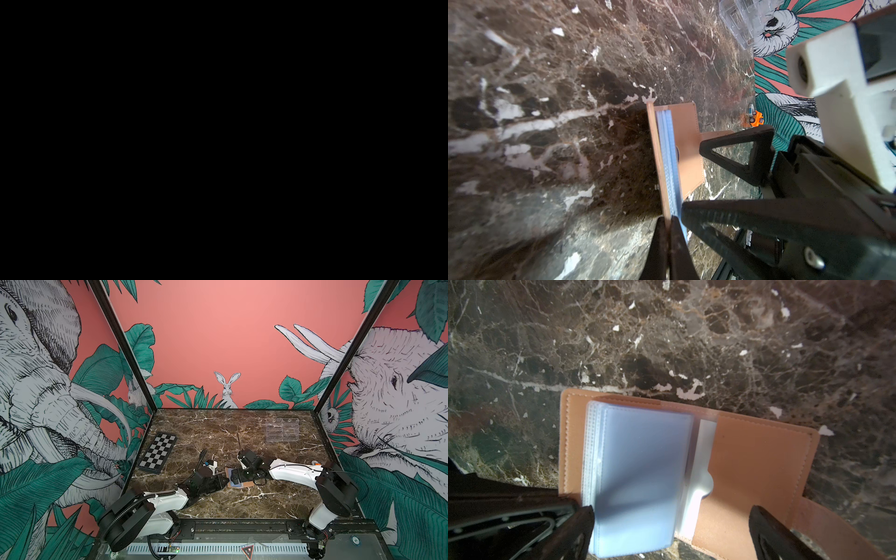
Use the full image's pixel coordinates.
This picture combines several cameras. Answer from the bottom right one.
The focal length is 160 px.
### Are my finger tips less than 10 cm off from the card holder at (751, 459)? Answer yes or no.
Yes

